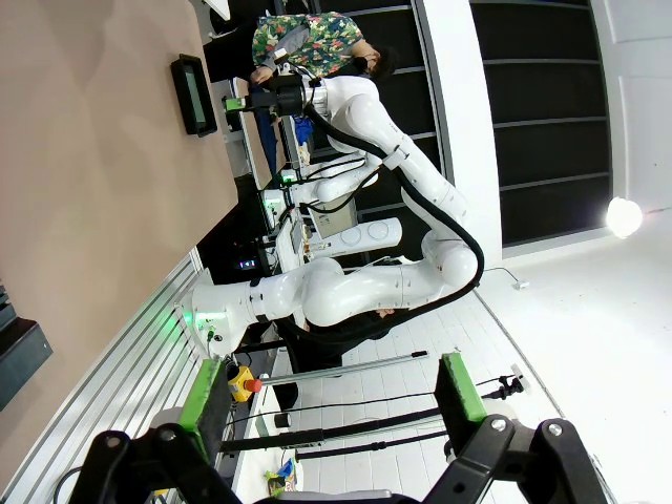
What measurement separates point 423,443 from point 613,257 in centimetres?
389.9

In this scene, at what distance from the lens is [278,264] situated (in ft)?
7.897

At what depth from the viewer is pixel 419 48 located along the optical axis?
4.263 m

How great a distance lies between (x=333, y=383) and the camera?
358.4 centimetres

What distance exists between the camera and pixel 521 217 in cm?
493.1

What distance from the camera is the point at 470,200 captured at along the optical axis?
4643 mm

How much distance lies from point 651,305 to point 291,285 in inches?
172.47

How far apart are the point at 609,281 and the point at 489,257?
1.699 meters

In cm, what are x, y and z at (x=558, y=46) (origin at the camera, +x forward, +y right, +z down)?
(411.3, 315.9, -299.0)

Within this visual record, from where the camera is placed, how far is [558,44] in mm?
4099

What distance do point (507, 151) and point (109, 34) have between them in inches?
199.95

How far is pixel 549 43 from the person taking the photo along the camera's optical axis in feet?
13.454

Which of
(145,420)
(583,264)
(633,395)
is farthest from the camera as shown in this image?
(583,264)

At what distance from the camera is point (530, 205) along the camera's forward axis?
15.995 feet

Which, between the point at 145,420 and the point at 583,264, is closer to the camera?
the point at 145,420

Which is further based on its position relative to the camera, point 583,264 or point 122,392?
point 583,264

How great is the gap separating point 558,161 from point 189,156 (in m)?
5.411

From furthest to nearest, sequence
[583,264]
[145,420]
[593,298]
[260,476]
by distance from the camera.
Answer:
[583,264]
[593,298]
[260,476]
[145,420]

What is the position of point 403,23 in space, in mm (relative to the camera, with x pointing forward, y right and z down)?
(4146, 879, -2986)

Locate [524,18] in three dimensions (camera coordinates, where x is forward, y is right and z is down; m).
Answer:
(3.979, 2.587, -3.268)

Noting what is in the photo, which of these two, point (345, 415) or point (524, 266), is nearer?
point (345, 415)

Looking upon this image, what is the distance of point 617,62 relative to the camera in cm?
385.1

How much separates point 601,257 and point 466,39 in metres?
3.460
